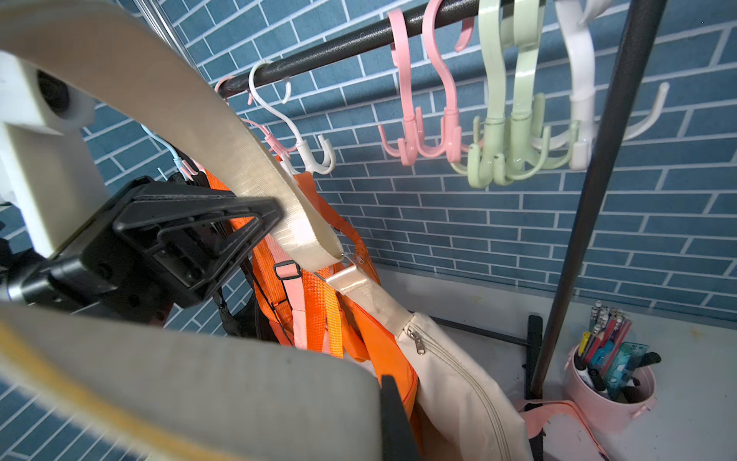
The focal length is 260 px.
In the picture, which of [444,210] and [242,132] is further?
[444,210]

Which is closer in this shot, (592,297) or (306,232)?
(306,232)

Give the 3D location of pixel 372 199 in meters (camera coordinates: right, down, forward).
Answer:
(0.003, -0.099, 0.712)

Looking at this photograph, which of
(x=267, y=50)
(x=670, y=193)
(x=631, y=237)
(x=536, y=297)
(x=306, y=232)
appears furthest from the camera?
(x=536, y=297)

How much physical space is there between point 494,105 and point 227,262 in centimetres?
22.1

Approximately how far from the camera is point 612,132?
0.18 meters

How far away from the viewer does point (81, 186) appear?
6.16 inches

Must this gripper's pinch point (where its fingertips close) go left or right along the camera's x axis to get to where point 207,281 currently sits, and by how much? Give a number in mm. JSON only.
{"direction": "left", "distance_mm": 102}

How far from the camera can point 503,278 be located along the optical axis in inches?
26.79

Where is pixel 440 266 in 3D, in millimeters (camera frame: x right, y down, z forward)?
(201, 76, 761)

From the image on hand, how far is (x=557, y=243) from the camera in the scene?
21.61 inches

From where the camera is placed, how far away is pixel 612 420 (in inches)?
15.13

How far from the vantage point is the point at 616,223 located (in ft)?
1.53

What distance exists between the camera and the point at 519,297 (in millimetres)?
639

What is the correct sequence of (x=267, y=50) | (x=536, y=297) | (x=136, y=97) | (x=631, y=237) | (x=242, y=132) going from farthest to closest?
1. (x=536, y=297)
2. (x=267, y=50)
3. (x=631, y=237)
4. (x=242, y=132)
5. (x=136, y=97)

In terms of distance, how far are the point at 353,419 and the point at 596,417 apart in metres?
0.52

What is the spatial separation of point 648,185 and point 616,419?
339mm

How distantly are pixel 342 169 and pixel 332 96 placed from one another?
17.0 cm

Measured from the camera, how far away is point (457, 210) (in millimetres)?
609

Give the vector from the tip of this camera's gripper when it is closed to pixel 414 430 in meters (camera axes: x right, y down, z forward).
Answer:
(0.038, 0.114, 0.144)

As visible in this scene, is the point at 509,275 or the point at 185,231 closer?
the point at 185,231

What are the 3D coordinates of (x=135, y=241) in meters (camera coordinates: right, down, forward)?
(-0.128, 0.001, 0.139)

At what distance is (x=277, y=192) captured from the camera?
0.531 feet

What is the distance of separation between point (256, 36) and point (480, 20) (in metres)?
0.55

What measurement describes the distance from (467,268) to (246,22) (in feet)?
2.43

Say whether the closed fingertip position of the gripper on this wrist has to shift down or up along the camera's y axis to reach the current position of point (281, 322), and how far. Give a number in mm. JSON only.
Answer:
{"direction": "down", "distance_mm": 101}

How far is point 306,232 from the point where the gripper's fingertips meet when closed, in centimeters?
10.6
